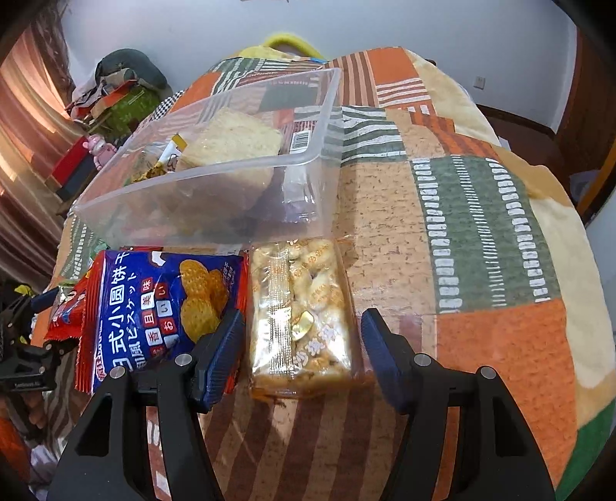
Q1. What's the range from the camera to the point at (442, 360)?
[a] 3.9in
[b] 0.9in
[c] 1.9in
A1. [a]

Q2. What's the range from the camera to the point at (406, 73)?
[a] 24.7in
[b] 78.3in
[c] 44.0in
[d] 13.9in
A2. [d]

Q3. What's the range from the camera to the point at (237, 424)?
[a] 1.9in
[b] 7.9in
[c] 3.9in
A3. [c]

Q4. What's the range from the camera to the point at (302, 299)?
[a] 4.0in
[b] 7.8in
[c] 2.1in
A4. [a]

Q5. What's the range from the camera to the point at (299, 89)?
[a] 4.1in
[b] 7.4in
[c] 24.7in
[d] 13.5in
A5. [b]

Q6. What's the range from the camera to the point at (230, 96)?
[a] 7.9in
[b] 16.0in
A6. [a]

